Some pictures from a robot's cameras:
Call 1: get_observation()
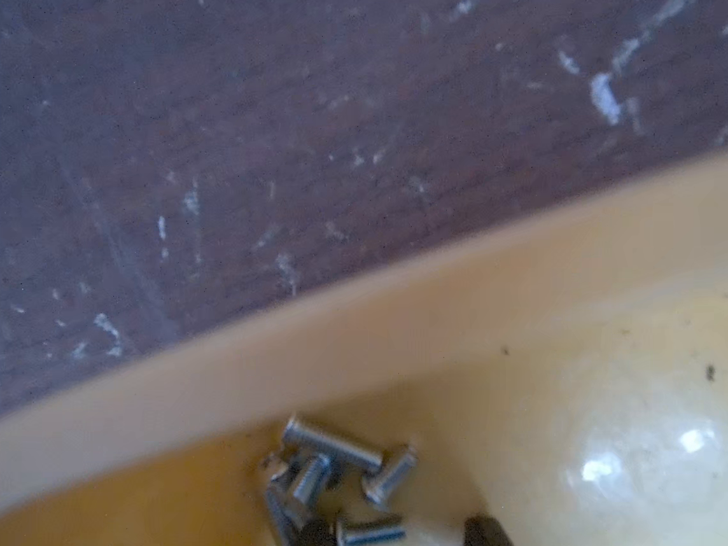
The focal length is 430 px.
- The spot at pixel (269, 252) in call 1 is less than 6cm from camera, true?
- no
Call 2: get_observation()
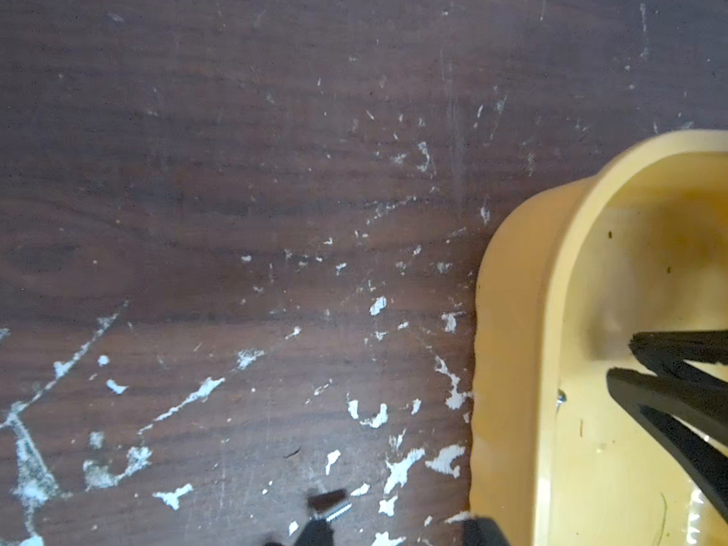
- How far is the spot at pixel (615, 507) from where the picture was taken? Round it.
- It's 20cm away.
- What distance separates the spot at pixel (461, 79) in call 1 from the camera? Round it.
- Looks like 8cm.
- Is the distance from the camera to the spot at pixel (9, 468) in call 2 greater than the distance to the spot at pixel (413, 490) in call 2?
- no
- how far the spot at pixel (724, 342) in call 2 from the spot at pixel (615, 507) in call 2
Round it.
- My estimate is 10cm.
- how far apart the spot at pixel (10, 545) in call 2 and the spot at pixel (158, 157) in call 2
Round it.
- Roughly 13cm.
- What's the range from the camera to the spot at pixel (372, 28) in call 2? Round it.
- The camera is 16cm from the spot at pixel (372, 28) in call 2.
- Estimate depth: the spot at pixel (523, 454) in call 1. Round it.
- 9cm, roughly.
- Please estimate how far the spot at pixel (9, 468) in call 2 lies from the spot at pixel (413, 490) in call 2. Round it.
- I'd say 14cm.
